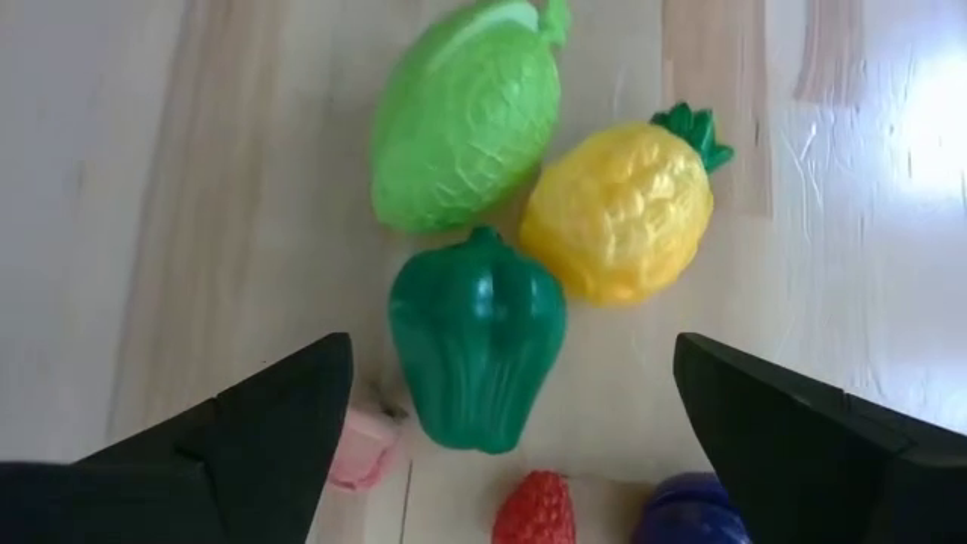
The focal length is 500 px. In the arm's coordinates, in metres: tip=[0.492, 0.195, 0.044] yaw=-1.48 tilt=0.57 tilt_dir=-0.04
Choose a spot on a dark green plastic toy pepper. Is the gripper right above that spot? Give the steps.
Dark green plastic toy pepper: at (476, 360)
Going straight down, the gripper lands at: (523, 354)
Offset right in the image ≈ -0.011 m
Offset up in the image ≈ -0.001 m
Image right, in the arm's axes = (cos(yaw), sin(yaw)) = (cos(-1.48), sin(-1.48)) = (0.091, -0.996)
Image up, in the arm's axes = (-sin(yaw), cos(yaw)) = (0.996, 0.091)
Move = offset right × image right + offset up × image up = -0.011 × (0.091, -0.996) + (-0.001) × (0.996, 0.091) = (-0.002, 0.011) m
Target = tip + move = (0.492, 0.195) + (-0.002, 0.011) = (0.490, 0.206) m
Length of the move = √((-0.002)² + 0.011²) = 0.011 m
Lined up (within 0.02 m)? 0.011 < 0.02, so yes
